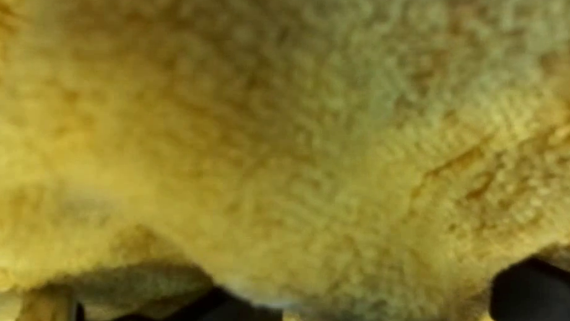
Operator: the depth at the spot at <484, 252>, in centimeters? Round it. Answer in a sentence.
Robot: The spot at <484, 252> has a depth from the camera of 11 centimeters.
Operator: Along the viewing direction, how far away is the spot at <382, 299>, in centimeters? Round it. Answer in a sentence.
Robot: The spot at <382, 299> appears at a camera distance of 10 centimeters.
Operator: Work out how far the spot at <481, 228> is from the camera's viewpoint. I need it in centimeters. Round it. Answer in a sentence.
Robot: The estimated depth of the spot at <481, 228> from the camera is 11 centimeters.
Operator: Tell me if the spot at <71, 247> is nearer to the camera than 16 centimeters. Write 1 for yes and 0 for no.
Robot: 1
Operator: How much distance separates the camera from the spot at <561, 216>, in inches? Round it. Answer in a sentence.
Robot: The depth of the spot at <561, 216> is 4 inches.
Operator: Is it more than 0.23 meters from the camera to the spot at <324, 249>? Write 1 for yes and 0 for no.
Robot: 0
